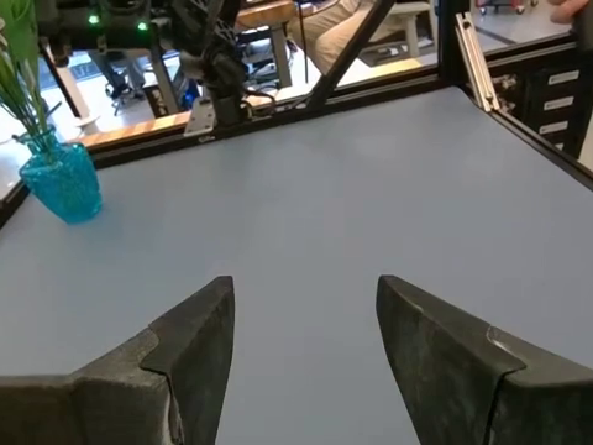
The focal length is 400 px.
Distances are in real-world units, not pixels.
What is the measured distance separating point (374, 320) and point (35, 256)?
43.0 centimetres

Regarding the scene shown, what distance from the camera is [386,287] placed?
0.102 meters

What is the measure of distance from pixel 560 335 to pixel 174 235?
379 mm

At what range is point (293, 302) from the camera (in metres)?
0.353

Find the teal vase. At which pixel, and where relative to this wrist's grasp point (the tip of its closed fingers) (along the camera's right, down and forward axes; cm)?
(63,183), offset (-30.4, -7.0, 38.5)

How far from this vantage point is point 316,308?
342mm

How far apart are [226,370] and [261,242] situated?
33.5 cm

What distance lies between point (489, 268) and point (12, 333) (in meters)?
0.455

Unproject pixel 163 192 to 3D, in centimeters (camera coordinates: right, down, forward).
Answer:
(-19.0, -4.3, 55.9)

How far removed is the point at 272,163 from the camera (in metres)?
0.567

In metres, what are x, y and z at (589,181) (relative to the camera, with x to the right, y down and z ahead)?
(0.286, -0.040, 0.410)

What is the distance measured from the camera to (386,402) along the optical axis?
26.8 centimetres

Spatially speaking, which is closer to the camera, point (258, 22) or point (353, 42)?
point (353, 42)

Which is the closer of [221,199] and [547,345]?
[547,345]

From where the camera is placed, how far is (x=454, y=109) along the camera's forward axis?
23.44 inches

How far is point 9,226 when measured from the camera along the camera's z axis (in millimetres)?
563

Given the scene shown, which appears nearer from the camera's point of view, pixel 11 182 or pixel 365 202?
pixel 365 202

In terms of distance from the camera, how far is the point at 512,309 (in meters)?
0.310
